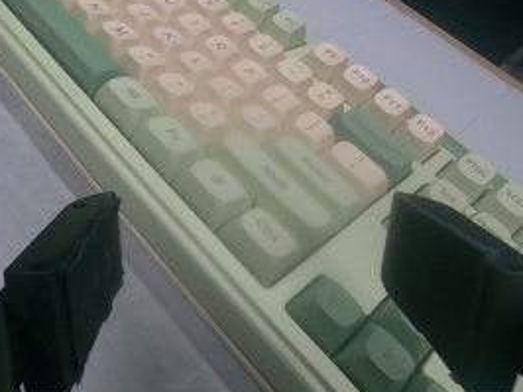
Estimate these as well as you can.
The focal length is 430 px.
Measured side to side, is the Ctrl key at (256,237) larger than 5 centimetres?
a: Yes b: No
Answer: b
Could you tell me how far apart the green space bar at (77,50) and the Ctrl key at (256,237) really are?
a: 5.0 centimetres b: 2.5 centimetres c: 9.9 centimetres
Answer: c
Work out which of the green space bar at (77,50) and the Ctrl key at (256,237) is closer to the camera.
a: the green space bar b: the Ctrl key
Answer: b
